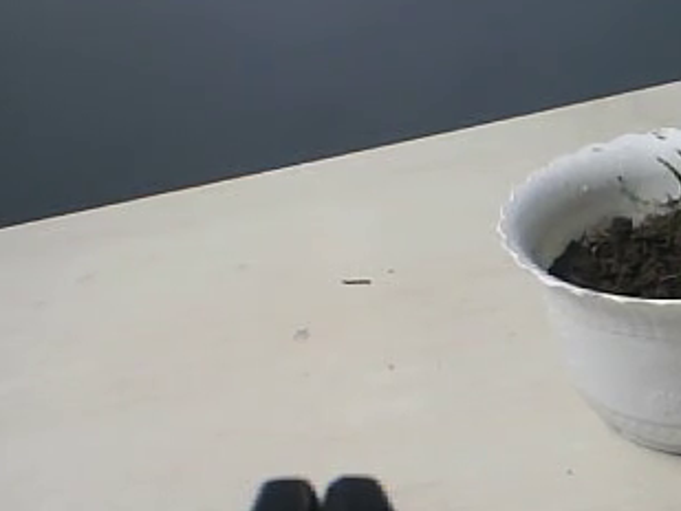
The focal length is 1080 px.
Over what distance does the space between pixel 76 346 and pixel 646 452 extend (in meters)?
0.30

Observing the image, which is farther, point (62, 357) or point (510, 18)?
point (510, 18)

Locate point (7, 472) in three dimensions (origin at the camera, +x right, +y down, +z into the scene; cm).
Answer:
(-15.3, 10.0, 49.3)

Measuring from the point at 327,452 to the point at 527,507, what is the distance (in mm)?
91

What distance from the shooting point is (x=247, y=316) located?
1.875ft

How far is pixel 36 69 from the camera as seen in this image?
41.54 inches

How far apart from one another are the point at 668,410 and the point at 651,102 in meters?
0.36

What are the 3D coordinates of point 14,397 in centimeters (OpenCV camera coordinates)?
(-16.6, 7.3, 54.8)

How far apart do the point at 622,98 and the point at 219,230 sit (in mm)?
283

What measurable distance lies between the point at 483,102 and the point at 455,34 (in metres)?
0.08

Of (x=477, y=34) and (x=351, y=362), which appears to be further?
(x=477, y=34)

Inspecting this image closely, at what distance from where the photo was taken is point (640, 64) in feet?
3.60

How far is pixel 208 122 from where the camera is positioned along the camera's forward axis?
1.09 meters

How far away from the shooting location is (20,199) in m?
1.11

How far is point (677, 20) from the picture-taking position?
1.08 meters

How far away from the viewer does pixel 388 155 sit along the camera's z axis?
0.72m

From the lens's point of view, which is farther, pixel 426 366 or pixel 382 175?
pixel 382 175

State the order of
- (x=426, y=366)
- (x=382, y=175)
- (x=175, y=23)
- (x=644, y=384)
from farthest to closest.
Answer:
(x=175, y=23) → (x=382, y=175) → (x=426, y=366) → (x=644, y=384)

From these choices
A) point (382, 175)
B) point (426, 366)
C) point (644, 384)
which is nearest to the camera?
point (644, 384)

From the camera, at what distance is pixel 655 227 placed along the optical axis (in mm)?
458

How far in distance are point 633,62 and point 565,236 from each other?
26.99 inches

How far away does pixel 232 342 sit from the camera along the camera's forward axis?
1.813 ft

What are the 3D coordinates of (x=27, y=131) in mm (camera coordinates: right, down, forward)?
(-314, -125, 1083)
